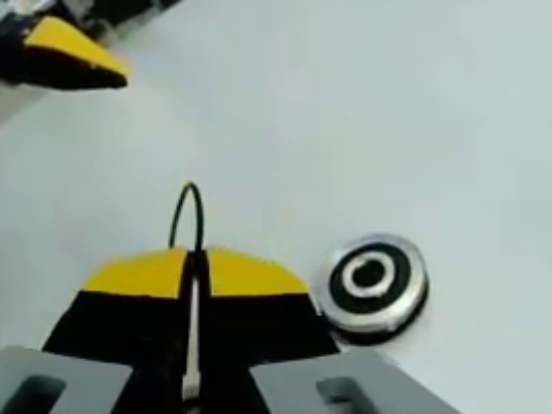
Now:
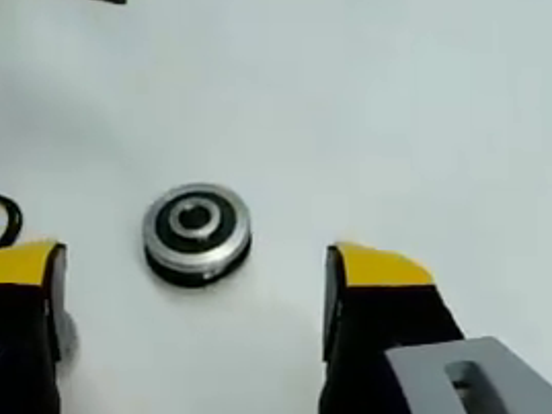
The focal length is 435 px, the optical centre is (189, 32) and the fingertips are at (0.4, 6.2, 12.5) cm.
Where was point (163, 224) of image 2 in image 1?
[337, 289]
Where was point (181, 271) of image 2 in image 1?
[365, 331]
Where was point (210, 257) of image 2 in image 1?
[392, 311]
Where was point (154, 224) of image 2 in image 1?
[328, 291]
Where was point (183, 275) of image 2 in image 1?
[368, 335]
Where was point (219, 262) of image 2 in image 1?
[402, 313]
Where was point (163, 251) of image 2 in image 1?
[343, 316]
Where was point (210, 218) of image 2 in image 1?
[384, 271]
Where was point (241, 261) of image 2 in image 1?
[421, 307]
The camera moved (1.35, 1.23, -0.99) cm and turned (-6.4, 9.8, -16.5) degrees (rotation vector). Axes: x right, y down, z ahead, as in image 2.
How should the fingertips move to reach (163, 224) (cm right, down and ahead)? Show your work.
Match in image 1: (337, 289)
Lens distortion: too large to triangulate
Estimated depth: about 15.7 cm
Right of the camera: about -1.0 cm
Down from the camera: about 7.5 cm
From the fingertips = (right, down, depth) - fingertips = (-1.0, 7.5, 15.7) - (0.4, 6.2, 12.5) = (-1.4, 1.3, 3.2) cm
Is that point where the fingertips would close? no
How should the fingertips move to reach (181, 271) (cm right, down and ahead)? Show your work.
Match in image 1: (365, 331)
Lens distortion: too large to triangulate
Estimated depth: about 14.6 cm
Right of the camera: about -0.3 cm
Down from the camera: about 9.0 cm
From the fingertips = (right, down, depth) - fingertips = (-0.3, 9.0, 14.6) - (0.4, 6.2, 12.5) = (-0.7, 2.8, 2.1) cm
Is that point where the fingertips would close? no
